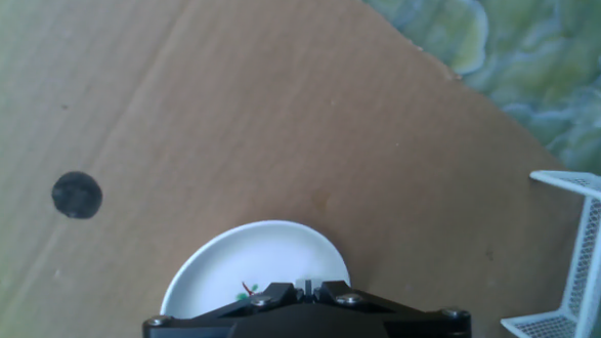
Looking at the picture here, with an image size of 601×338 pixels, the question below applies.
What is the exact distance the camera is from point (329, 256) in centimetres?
24.7

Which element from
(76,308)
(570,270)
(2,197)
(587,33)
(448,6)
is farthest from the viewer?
(570,270)

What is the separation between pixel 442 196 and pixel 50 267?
0.22 m

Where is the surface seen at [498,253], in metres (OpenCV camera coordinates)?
(0.135, 0.057, 0.314)

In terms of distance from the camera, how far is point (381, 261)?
0.28 meters

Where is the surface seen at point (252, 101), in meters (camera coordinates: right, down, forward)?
(-0.024, -0.033, 0.230)

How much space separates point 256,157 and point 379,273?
109mm

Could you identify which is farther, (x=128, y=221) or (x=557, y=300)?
(x=557, y=300)

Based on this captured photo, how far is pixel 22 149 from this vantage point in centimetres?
20.2

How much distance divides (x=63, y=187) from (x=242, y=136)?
0.08 m

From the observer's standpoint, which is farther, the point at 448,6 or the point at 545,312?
the point at 545,312

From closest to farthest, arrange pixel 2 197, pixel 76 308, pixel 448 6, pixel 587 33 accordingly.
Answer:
1. pixel 2 197
2. pixel 76 308
3. pixel 448 6
4. pixel 587 33

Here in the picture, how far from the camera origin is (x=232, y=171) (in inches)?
9.24

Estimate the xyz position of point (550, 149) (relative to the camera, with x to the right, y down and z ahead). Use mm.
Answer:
(173, -14, 317)

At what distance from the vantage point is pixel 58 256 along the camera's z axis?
0.710 ft

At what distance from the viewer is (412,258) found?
0.29 m

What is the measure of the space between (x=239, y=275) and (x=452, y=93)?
6.32 inches

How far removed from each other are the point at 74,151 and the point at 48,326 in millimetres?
84

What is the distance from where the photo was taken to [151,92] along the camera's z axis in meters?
0.21

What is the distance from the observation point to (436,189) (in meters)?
0.28

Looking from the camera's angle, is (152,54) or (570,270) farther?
(570,270)

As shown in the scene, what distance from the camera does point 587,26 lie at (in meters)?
0.30

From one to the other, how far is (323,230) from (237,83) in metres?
0.10
